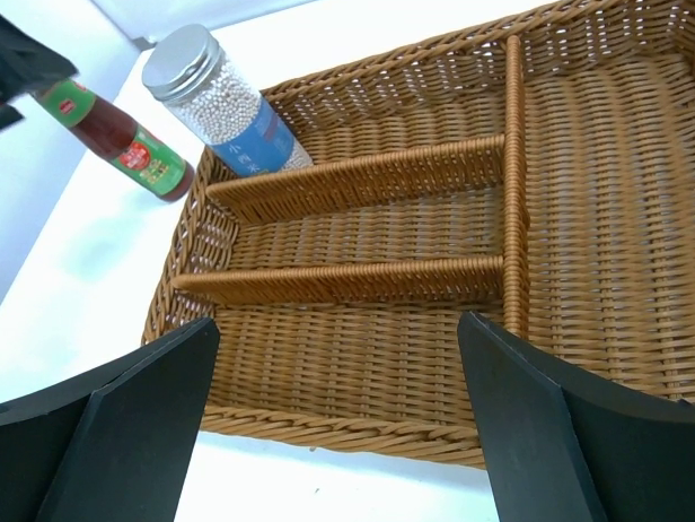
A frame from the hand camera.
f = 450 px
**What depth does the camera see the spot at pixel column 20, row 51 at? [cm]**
32.0 cm

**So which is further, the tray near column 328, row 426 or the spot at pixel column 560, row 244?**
The spot at pixel column 560, row 244

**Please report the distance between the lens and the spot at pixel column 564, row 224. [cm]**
28.3 cm

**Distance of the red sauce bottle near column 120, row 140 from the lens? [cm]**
43.4 cm

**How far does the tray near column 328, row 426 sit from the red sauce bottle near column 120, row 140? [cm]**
35.3 cm

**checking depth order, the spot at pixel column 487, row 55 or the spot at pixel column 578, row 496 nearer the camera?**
The spot at pixel column 578, row 496

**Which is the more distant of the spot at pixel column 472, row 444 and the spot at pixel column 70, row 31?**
The spot at pixel column 70, row 31

